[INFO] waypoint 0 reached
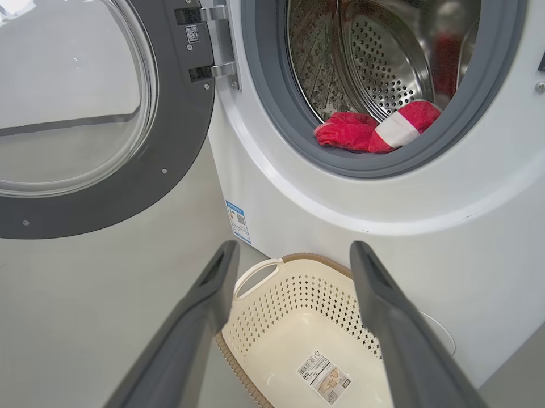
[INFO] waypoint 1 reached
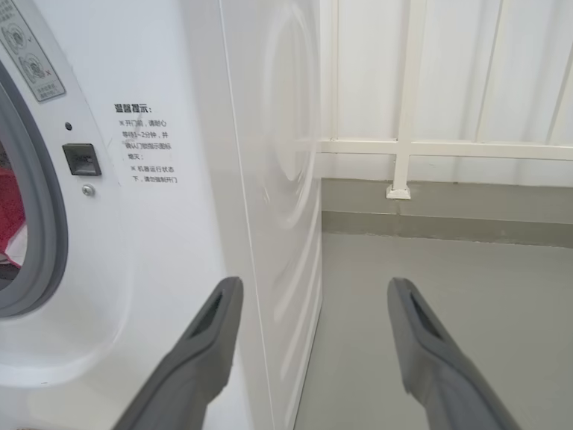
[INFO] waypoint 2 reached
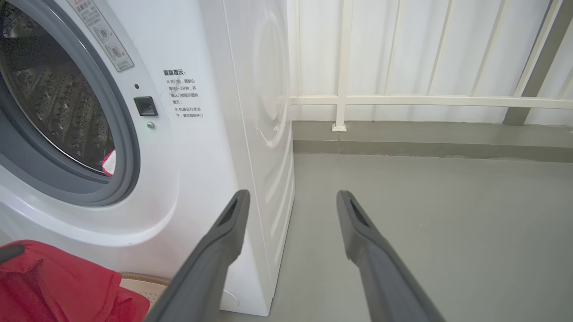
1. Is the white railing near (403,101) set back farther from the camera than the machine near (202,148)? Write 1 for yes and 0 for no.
1
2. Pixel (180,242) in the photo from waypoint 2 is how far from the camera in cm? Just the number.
35.7
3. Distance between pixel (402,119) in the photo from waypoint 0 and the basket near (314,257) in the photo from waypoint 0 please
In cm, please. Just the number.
26.7
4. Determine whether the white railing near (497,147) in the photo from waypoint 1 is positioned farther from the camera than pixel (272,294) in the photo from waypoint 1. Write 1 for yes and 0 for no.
1
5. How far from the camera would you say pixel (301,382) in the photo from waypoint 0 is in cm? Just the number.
45.6
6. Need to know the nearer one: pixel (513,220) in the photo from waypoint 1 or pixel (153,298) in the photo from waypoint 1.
pixel (153,298) in the photo from waypoint 1
